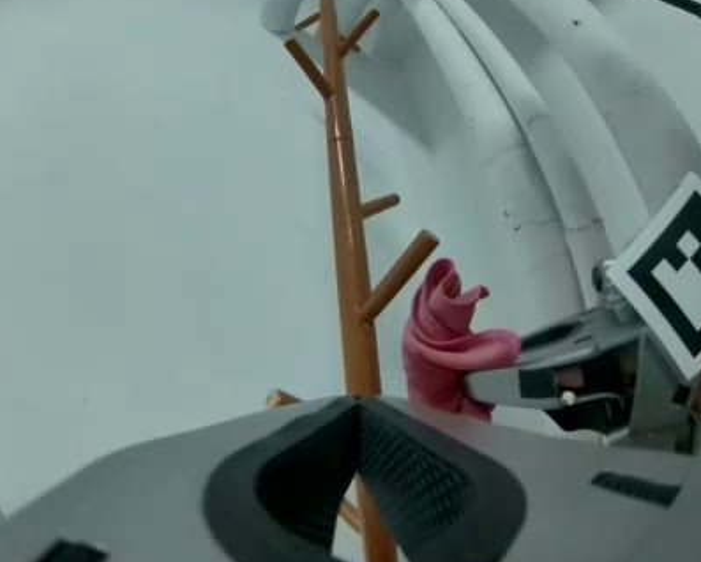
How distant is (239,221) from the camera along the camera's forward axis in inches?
16.32

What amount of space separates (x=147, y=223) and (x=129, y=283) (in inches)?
3.81

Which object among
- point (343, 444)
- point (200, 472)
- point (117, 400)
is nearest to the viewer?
point (200, 472)

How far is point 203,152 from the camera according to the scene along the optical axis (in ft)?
1.364

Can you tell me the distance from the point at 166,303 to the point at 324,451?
359 millimetres

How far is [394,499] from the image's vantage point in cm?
8.1

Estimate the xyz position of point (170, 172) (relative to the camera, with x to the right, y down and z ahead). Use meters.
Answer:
(-0.304, -0.181, 0.381)

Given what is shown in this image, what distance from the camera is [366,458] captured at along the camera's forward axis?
0.322 feet

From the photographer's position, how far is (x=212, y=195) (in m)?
0.405

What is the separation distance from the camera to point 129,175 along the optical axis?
0.349 m

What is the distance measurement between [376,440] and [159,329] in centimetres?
36.1

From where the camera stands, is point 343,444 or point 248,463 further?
point 343,444

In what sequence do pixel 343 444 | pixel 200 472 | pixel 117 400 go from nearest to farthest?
pixel 200 472, pixel 343 444, pixel 117 400

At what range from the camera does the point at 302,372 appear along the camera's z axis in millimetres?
399

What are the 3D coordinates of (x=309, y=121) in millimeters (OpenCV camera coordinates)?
(-94, -367, 551)

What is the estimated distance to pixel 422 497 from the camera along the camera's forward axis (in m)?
0.068

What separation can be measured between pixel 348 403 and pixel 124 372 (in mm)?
369

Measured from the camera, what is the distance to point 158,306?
33.1 centimetres

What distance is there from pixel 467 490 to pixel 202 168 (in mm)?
517

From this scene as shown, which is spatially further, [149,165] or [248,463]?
[149,165]

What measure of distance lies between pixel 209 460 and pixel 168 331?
34.7 cm

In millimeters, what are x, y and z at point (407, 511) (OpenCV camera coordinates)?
(19, 79, 74)
